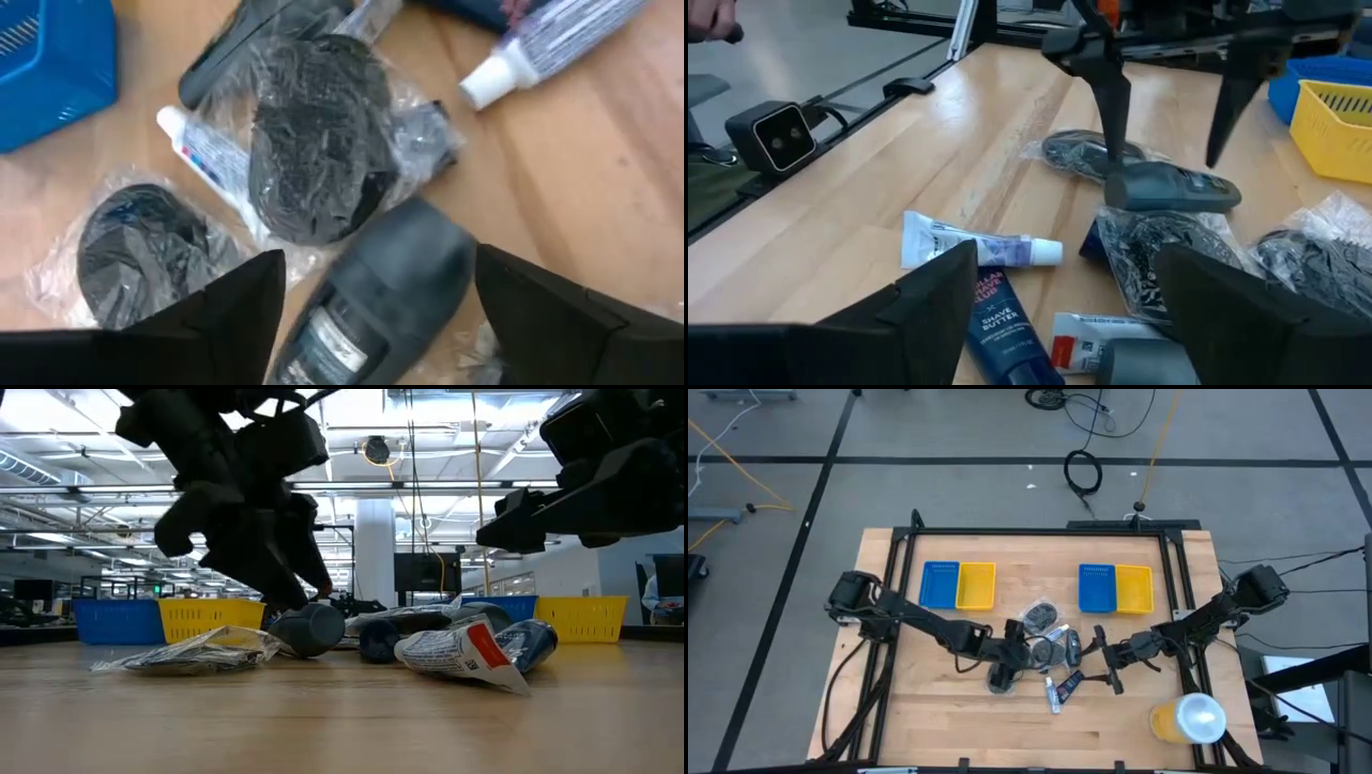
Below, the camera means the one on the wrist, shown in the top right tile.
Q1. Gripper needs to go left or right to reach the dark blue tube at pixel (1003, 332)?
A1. left

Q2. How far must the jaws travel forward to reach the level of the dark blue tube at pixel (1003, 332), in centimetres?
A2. 3.1

